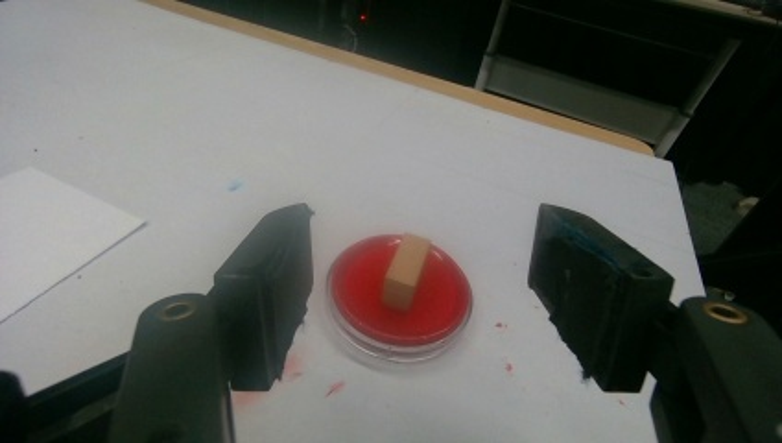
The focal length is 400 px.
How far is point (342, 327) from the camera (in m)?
0.206
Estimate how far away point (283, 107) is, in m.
0.386
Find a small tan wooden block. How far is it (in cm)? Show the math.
Pixel: (406, 270)
Edge pixels: (392, 306), (416, 236)
Apparent span = √((416 − 392)² + (306 − 236)²) = 74 px
Actual span ≈ 3.9 cm
Distance from the camera = focal length × actual span ÷ apparent span = 400 × 3.9 ÷ 74 = 21.1 cm
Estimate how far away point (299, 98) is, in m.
0.408
